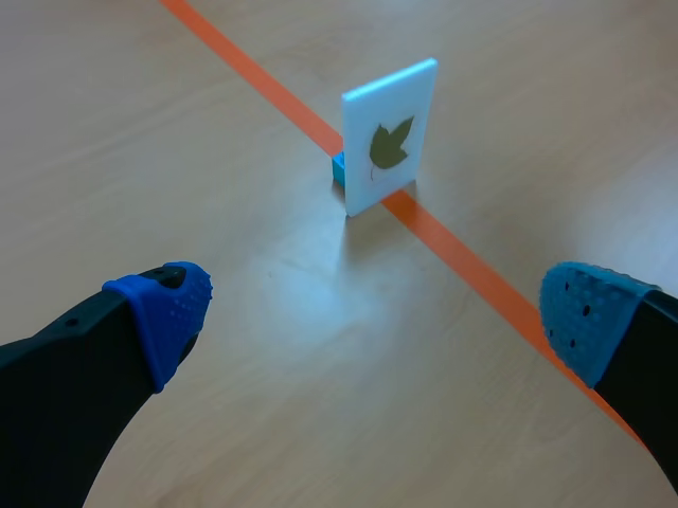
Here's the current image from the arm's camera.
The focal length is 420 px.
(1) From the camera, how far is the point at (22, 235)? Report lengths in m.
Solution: roughly 0.27 metres
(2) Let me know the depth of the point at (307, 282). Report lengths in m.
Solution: roughly 0.25 metres
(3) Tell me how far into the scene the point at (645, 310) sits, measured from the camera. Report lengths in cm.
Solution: roughly 8 centimetres
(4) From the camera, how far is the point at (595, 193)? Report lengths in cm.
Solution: roughly 28 centimetres
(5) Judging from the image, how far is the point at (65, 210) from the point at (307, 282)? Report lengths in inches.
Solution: roughly 7 inches
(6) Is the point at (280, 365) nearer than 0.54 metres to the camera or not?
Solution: yes
